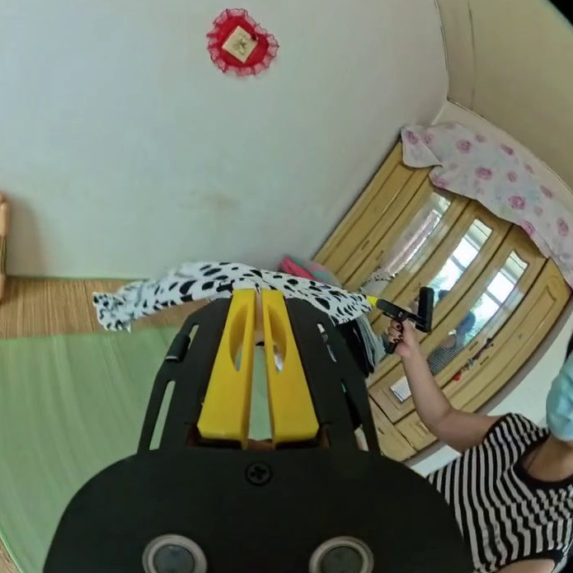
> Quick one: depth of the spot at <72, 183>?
The camera is separated from the spot at <72, 183> by 46.2 cm.
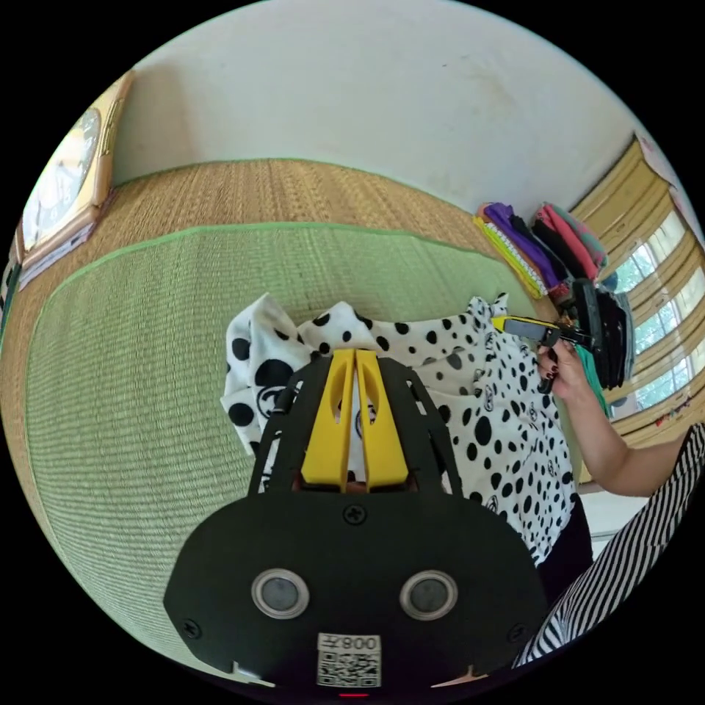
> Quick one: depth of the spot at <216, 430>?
The camera is separated from the spot at <216, 430> by 13.7 cm.
